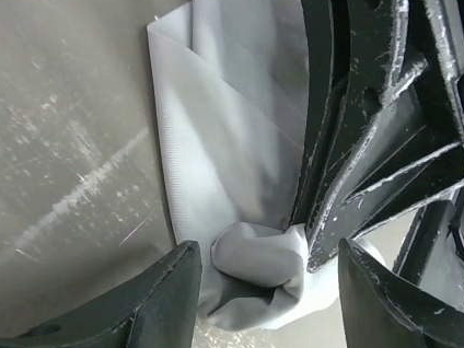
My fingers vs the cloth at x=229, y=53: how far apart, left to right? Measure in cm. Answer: Left: 1.7 centimeters
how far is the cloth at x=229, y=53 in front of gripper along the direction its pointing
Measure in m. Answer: 0.079 meters
